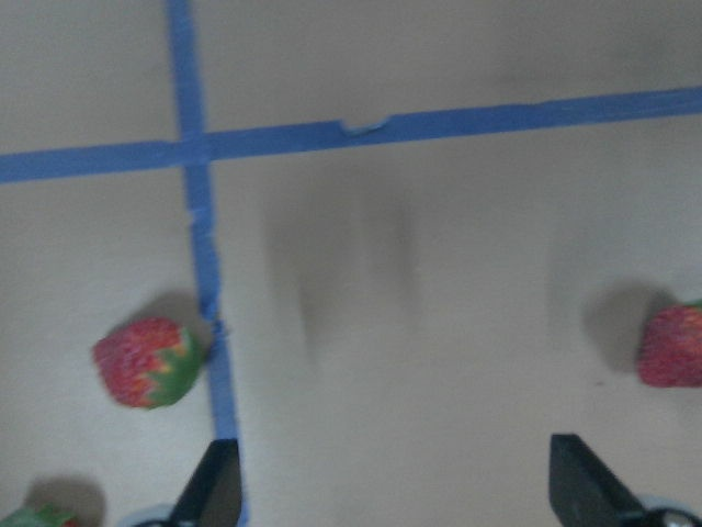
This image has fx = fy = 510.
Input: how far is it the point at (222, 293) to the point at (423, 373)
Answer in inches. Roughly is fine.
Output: Straight line: 3 in.
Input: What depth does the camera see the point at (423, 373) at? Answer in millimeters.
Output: Roughly 201 mm.
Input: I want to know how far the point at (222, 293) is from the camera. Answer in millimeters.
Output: It's 192 mm away.
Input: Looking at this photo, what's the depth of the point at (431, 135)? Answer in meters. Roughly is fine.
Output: 0.19 m.
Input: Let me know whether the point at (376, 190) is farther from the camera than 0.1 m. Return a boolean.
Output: true
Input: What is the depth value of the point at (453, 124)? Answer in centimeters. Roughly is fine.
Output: It's 19 cm away.
